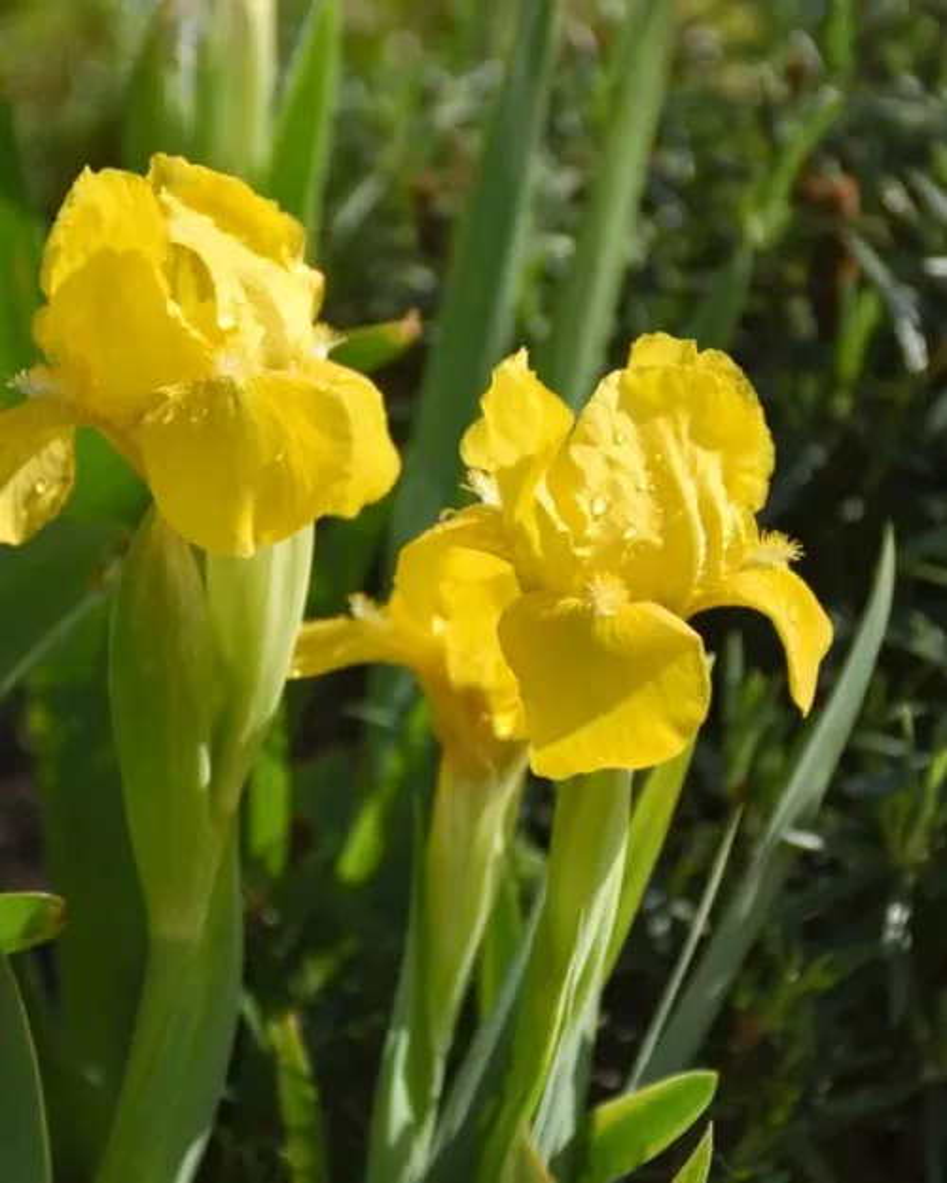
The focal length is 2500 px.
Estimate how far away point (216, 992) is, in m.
0.369
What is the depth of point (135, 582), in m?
0.347
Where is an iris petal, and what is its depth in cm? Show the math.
Pixel: (264, 457)
Edge pixels: (146, 474), (389, 440)
Apparent span = sqrt((389 - 146)^2 + (474 - 440)^2) = 245 px
Physical span: about 3.2 cm
Distance from the camera = focal length * physical span / apparent span = 2500 * 3.2 / 245 = 32.7 cm
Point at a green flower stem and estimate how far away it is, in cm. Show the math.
Pixel: (440, 956)
Edge pixels: (387, 1180), (512, 756)
Apparent span = sqrt((512 - 387)^2 + (1180 - 756)^2) = 442 px
Physical span: about 6.6 cm
Distance from the camera = focal length * physical span / apparent span = 2500 * 6.6 / 442 = 37.3 cm
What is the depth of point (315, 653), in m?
0.371
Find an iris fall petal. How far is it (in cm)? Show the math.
Pixel: (605, 682)
Edge pixels: (500, 640), (703, 718)
Apparent span = sqrt((703 - 500)^2 + (718 - 640)^2) = 217 px
Physical span: about 2.8 cm
Distance from the camera = focal length * physical span / apparent span = 2500 * 2.8 / 217 = 32.3 cm
